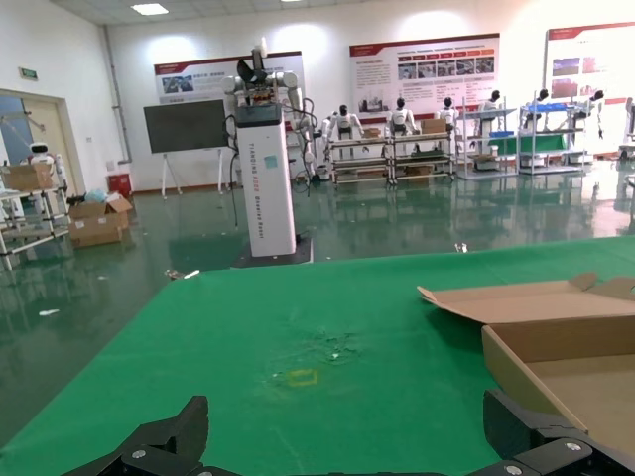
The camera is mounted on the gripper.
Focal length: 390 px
In camera coordinates, the spot at (426,300) has a depth of 0.7 m.
The vector from the spot at (85,141) to the spot at (287,228) has a length of 4.9 m.
The range from the camera to the spot at (126,242) is 4.2 m.
Measured from the camera, the spot at (515,28) is 6.2 m away.
From the lens, the spot at (39,208) is about 4.7 m away.
Seen from the camera, the spot at (77,208) lies at a depth of 4.5 m.
A straight line from the spot at (126,242) to the spot at (515,28) would be 6.6 m long.
